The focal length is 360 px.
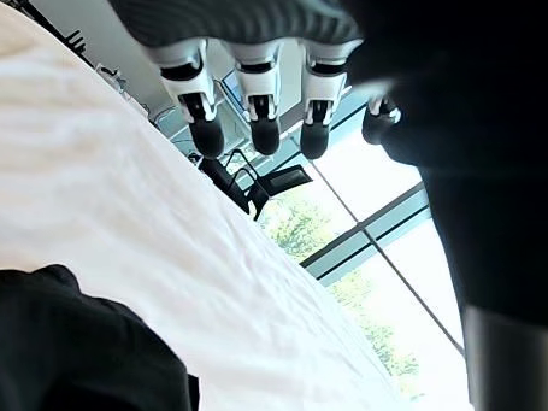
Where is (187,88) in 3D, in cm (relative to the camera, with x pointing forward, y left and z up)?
(14.3, 3.4, 4.6)

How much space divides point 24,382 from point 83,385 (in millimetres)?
17

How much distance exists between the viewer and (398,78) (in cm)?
5.3

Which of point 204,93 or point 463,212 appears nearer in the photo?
point 463,212

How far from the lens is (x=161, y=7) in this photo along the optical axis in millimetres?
71

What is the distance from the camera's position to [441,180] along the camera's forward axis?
53mm

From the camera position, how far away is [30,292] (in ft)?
0.369

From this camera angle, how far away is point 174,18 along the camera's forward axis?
0.073 meters

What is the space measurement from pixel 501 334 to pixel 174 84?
13.0cm

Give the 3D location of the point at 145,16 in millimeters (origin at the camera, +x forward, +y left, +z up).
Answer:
(73, 26, 38)

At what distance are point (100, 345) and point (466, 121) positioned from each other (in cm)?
12.1

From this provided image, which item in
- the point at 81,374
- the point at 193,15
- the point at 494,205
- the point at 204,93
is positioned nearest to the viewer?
the point at 494,205

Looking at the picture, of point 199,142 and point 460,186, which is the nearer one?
point 460,186

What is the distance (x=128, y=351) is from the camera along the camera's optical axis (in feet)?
0.408

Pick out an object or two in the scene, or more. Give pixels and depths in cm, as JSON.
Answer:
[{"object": "fabric", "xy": [35, 385], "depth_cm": 9.8}]

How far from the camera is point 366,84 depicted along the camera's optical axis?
0.060m

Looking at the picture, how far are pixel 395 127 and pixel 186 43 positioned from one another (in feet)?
0.248

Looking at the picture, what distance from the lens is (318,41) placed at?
8.6 centimetres
